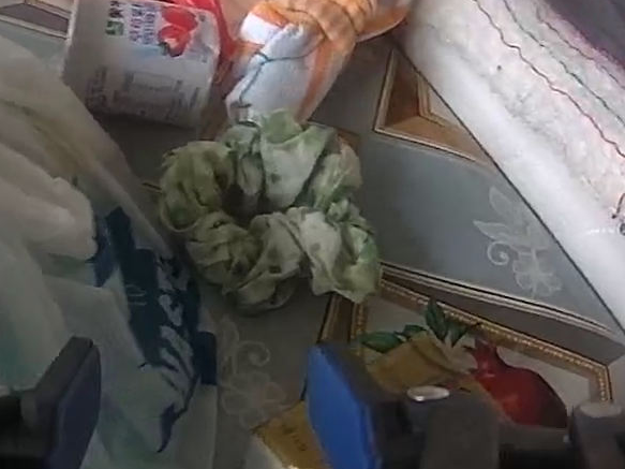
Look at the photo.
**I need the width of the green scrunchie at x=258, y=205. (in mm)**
I'd put it at 67 mm.

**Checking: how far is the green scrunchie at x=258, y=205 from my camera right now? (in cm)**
Looks like 30.8 cm.

